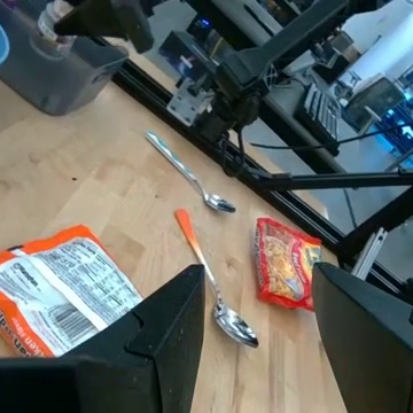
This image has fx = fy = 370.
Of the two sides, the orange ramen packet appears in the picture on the left.
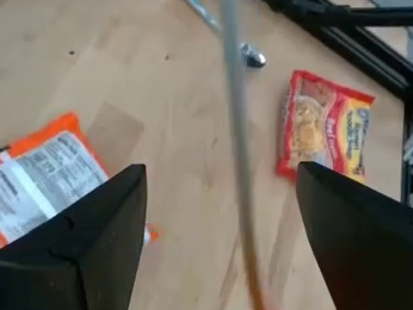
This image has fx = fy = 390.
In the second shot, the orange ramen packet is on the right.
